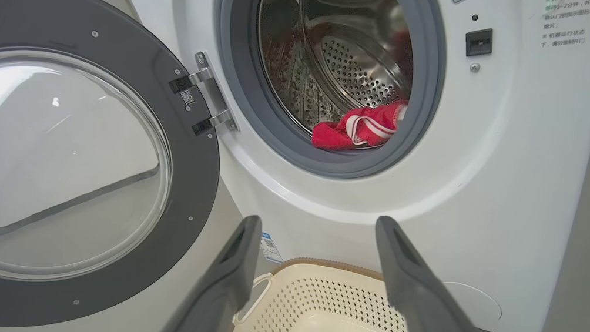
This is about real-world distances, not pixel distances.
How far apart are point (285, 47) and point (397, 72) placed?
0.25 metres

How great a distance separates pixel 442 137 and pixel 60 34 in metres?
0.46

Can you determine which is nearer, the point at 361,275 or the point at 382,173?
the point at 382,173

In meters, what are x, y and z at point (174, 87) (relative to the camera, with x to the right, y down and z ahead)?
(-0.179, -0.117, 0.440)

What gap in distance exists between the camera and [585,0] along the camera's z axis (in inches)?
7.15

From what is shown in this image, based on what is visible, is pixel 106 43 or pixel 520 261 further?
pixel 106 43

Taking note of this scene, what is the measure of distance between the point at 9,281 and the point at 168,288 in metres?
0.45

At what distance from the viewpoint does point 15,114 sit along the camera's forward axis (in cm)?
33.7

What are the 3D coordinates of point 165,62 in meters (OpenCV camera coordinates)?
(-0.187, -0.149, 0.426)

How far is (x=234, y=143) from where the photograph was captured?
0.53 meters

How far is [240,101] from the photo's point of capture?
467 millimetres

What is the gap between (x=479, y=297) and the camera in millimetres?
383

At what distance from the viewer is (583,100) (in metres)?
0.21

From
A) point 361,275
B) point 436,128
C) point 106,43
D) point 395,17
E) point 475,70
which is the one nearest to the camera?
point 475,70

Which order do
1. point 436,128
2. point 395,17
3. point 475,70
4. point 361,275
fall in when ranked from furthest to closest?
1. point 395,17
2. point 361,275
3. point 436,128
4. point 475,70

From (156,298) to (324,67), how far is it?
712 mm

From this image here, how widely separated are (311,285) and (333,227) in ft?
0.46

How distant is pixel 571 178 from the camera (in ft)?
0.79

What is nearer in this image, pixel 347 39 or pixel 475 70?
pixel 475 70

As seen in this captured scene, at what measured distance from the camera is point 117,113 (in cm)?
39.5

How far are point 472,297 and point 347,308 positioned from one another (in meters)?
0.22

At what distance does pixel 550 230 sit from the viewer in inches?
10.82

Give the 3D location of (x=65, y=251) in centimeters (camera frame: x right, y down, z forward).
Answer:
(-30.4, 11.4, 38.2)
